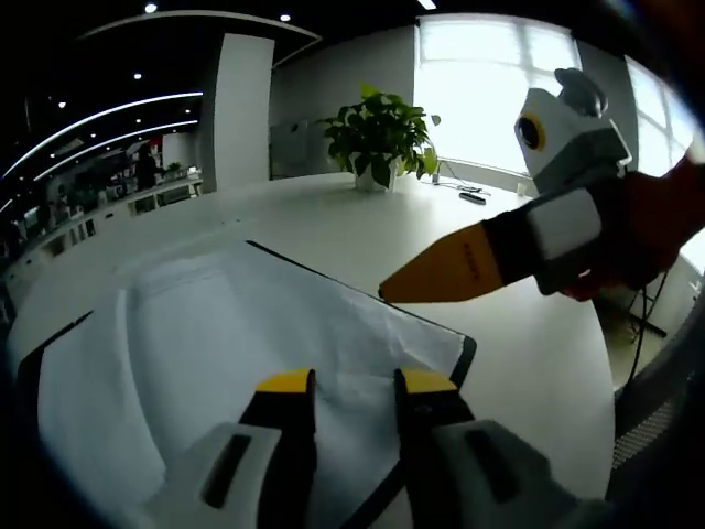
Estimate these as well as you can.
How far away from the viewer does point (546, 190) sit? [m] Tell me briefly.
It's roughly 0.112 metres from the lens.

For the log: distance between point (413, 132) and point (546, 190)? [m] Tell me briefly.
0.622 metres

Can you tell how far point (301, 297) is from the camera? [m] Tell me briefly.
0.187 metres, roughly.

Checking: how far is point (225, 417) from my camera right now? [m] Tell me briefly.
The camera is 0.085 metres from point (225, 417).

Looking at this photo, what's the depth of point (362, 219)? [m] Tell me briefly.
It's 0.423 metres away.

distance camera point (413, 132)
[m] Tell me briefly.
Close to 0.619 metres.

